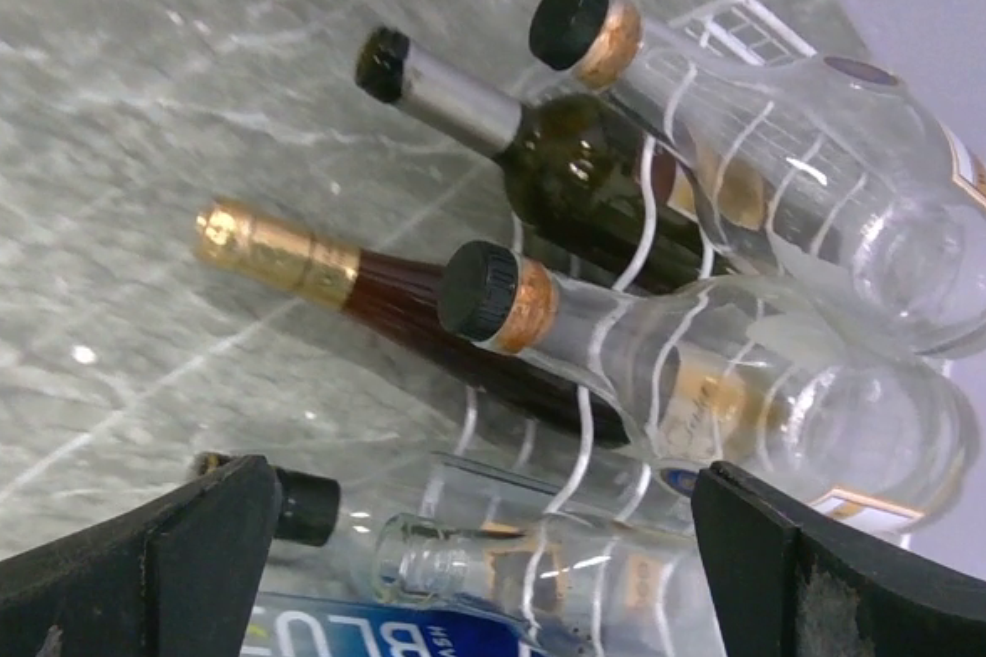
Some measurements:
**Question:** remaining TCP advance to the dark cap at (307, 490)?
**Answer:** Looks like 7.3cm.

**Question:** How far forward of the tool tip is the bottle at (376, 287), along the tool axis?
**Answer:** The bottle at (376, 287): 14.9cm.

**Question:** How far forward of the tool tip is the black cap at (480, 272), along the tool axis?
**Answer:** 7.1cm more.

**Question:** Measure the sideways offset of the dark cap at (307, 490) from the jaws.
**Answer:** From here, 7.6cm to the left.

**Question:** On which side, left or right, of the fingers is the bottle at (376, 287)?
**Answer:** The bottle at (376, 287)? left.

